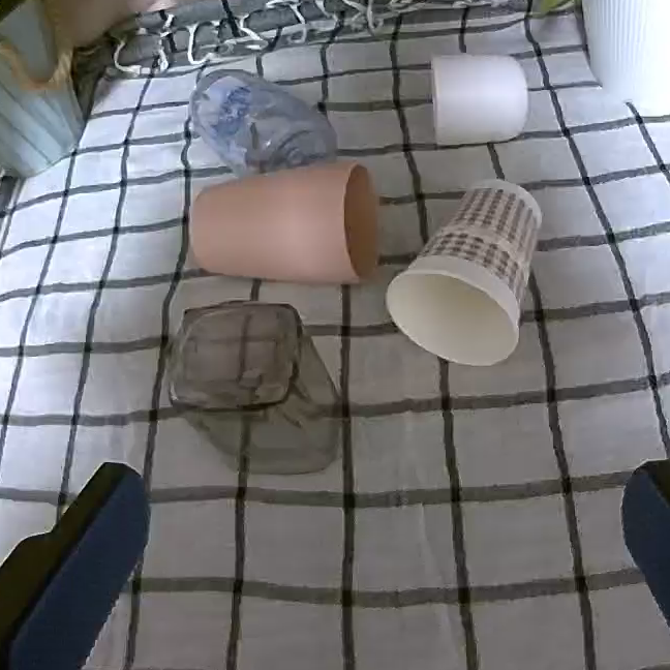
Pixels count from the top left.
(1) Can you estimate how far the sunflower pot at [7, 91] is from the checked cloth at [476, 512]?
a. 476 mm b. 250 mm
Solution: a
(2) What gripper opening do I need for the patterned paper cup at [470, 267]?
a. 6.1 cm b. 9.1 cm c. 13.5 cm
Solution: a
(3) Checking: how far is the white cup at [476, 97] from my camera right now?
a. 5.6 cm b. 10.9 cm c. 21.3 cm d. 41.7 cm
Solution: d
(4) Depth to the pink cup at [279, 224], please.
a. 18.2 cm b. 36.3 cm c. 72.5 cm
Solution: b
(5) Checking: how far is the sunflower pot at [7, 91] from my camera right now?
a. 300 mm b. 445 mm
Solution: b
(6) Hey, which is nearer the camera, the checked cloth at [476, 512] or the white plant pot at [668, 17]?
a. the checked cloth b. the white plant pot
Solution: a
